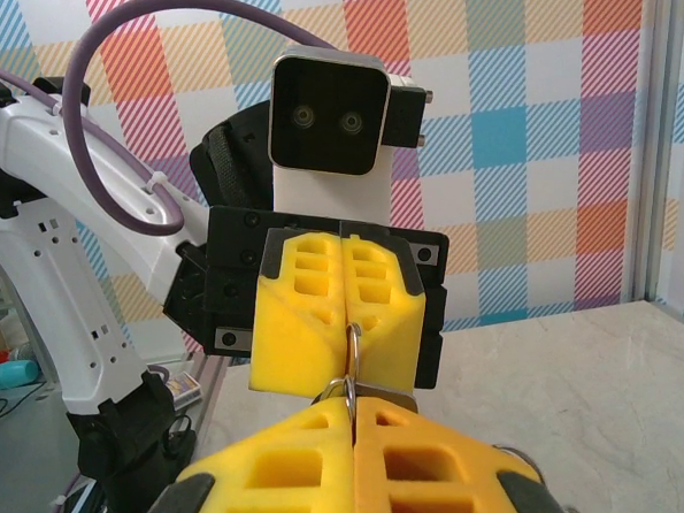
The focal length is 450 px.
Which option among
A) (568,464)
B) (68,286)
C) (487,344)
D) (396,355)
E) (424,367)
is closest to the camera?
(396,355)

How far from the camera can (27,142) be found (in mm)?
315

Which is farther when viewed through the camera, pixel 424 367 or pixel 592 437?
pixel 592 437

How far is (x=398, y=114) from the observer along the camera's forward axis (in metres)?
0.172

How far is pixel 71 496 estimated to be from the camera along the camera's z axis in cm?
51.1

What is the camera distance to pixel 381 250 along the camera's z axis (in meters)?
0.156

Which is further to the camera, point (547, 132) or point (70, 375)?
point (547, 132)

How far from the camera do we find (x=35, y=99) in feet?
1.101

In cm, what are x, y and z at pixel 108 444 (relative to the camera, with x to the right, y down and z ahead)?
(-21.7, 17.5, 42.0)

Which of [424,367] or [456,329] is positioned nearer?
[424,367]

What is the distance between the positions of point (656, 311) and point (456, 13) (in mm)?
554

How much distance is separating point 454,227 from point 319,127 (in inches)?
23.97

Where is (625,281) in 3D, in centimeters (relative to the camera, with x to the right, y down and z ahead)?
(50.9, 4.4, 79.8)

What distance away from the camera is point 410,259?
0.505 ft

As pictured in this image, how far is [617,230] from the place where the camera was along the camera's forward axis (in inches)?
30.34

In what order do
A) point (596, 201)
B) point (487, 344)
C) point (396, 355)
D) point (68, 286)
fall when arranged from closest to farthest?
point (396, 355) → point (68, 286) → point (487, 344) → point (596, 201)

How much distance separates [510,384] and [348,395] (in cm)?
56.6

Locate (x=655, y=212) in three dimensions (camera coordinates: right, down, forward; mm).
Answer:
(518, -73, 734)

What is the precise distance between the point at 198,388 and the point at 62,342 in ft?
0.908

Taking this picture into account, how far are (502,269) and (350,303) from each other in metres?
0.712

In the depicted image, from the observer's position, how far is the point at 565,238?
769 millimetres

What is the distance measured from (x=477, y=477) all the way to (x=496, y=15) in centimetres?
72.6

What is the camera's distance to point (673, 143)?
0.691m
